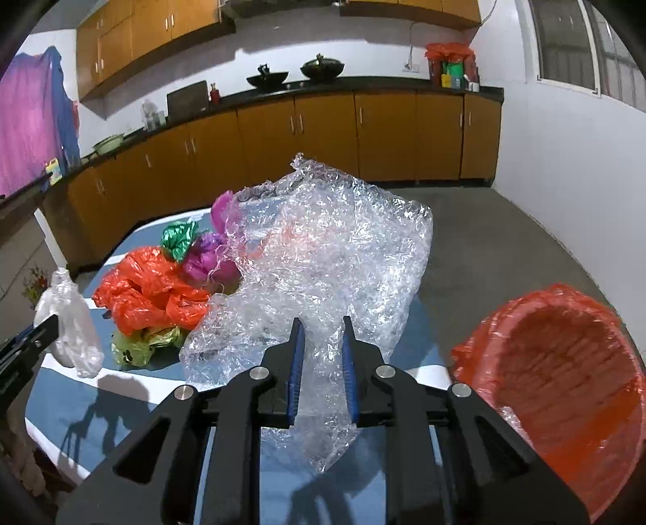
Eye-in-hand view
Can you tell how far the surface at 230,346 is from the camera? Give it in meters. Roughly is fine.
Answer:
0.12 m
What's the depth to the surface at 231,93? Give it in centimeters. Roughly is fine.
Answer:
163 cm
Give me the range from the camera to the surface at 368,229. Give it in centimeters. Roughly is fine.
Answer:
15 cm
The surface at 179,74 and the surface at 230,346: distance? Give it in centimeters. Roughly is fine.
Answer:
249 cm
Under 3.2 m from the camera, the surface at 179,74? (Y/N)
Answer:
Y
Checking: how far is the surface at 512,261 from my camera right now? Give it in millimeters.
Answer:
972 mm
